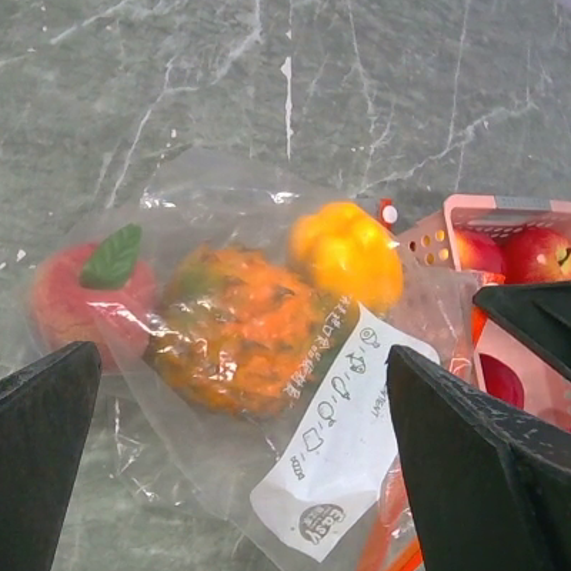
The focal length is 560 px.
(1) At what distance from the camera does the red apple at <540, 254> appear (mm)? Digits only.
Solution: 498
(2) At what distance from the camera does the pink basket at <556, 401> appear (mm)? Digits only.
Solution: 556
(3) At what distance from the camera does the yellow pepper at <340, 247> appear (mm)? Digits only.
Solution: 343
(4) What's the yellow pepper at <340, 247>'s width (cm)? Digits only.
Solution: 8.1
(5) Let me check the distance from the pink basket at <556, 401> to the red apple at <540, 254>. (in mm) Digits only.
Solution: 161
